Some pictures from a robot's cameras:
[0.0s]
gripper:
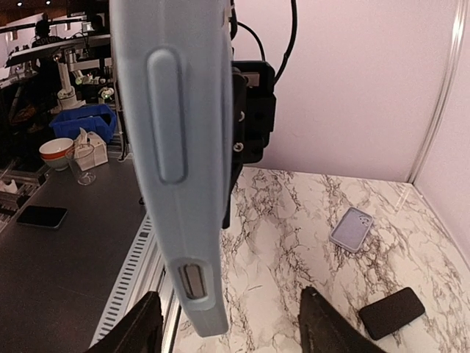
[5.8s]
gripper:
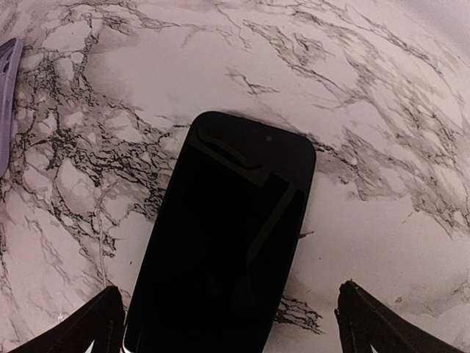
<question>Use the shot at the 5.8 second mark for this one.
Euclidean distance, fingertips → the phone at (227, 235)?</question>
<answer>approximately 3.6 cm</answer>
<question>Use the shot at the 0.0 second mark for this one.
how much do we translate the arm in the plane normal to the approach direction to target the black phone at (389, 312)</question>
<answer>right by 29.7 cm; down by 29.7 cm</answer>
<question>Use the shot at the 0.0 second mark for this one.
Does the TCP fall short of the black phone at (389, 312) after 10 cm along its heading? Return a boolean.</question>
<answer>true</answer>
